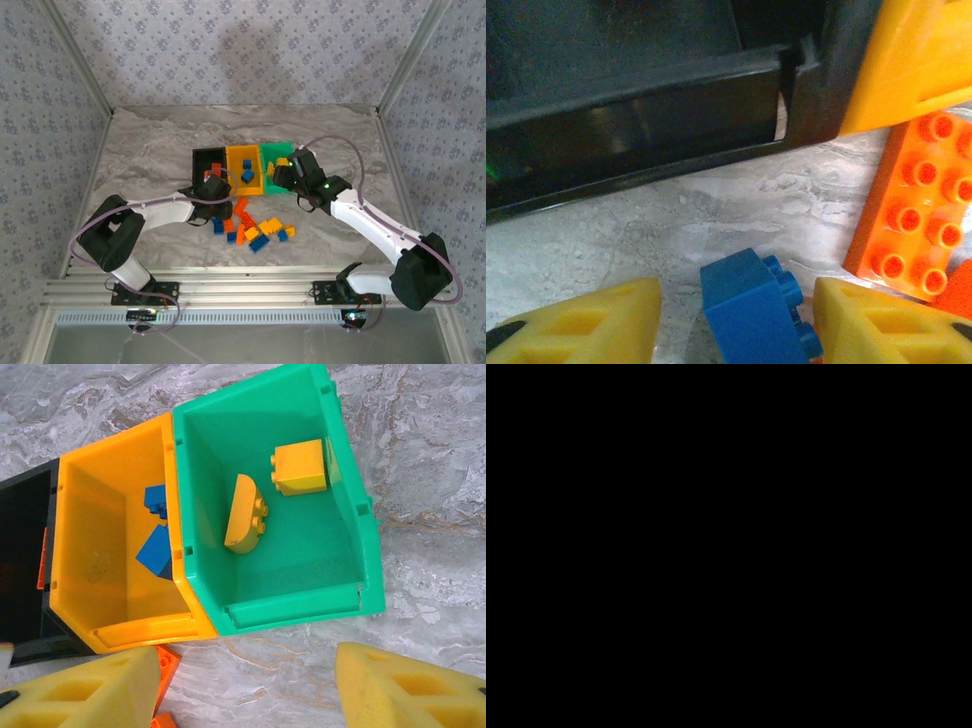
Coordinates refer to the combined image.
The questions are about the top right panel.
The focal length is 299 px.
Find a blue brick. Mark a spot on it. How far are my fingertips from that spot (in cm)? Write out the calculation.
Where the fingertips would meet: pixel (737, 294), depth ≈ 9.3 cm
Blue brick: pixel (752, 310), depth ≈ 7.4 cm
Forward = object depth − fingertip depth = 7.4 − 9.3 = -1.9 cm
Right of the fingertips ≈ 0.4 cm
Down from the fingertips ≈ -0.3 cm
Straight-line distance = √(forward² + right² + down²) = √((-1.9)² + 0.4² + (-0.3)²) = 2.0 cm
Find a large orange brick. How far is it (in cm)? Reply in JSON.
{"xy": [918, 212], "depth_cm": 9.7}
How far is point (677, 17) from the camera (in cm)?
9.4
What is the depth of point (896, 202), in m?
0.100
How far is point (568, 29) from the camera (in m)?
0.090
